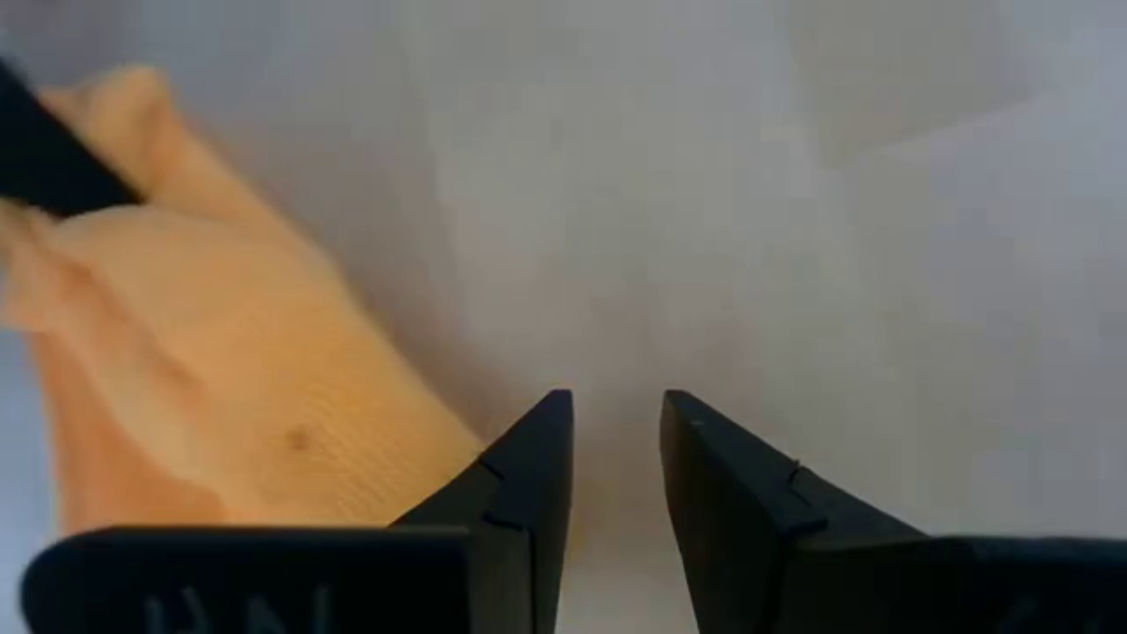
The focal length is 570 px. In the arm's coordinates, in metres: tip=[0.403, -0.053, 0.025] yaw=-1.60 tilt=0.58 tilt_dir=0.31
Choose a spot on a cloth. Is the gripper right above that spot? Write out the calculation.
Cloth: pixel (243, 412)
Spot straight below the gripper: (635, 424)
Offset right in the image ≈ -0.081 m
Offset up in the image ≈ 0.002 m
Image right, in the arm's axes = (cos(yaw), sin(yaw)) = (cos(-1.60), sin(-1.60)) = (-0.029, -1.000)
Image up, in the arm's axes = (-sin(yaw), cos(yaw)) = (1.000, -0.029)
Move = offset right × image right + offset up × image up = -0.081 × (-0.029, -1.000) + 0.002 × (1.000, -0.029) = (0.004, 0.081) m
Goal = tip + move = (0.403, -0.053) + (0.004, 0.081) = (0.407, 0.028) m
Distance to move = √(0.004² + 0.081²) = 0.081 m
Lined up (within 0.02 m)? 0.081 ≥ 0.02, so no
